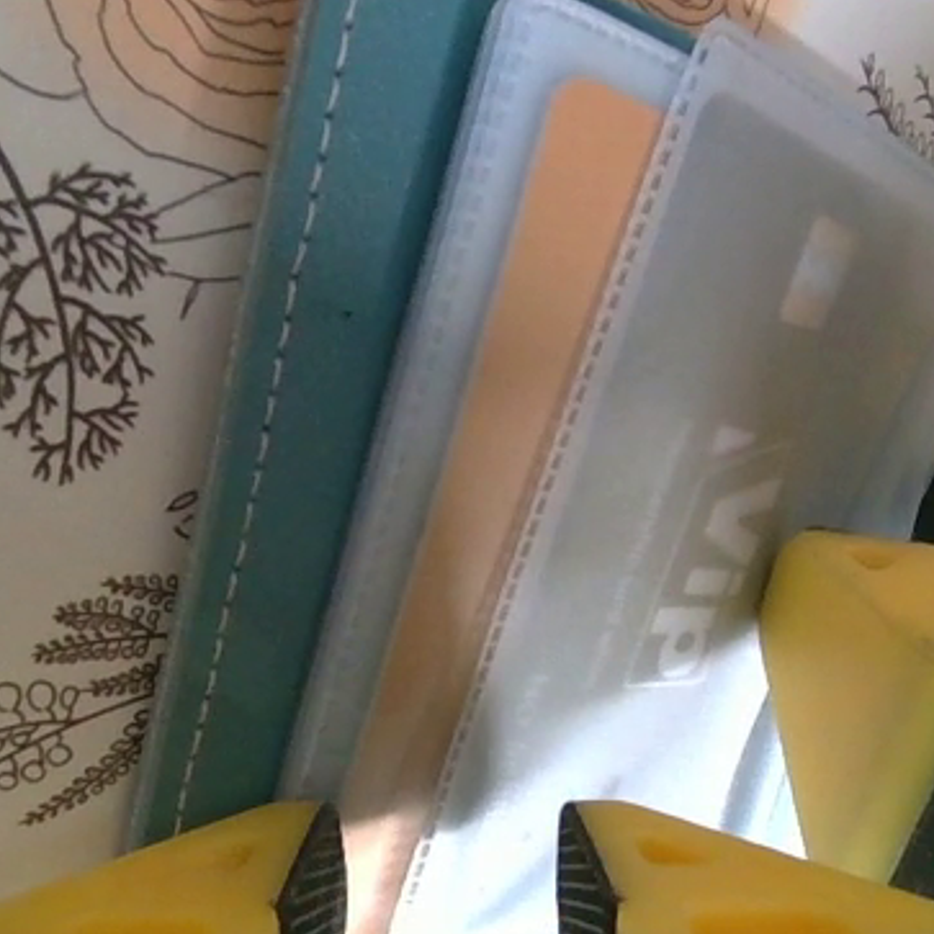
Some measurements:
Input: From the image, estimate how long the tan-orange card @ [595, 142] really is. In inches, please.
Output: I'd say 3.0 inches.
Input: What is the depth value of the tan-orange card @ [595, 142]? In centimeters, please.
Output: 8.1 centimeters from the camera.
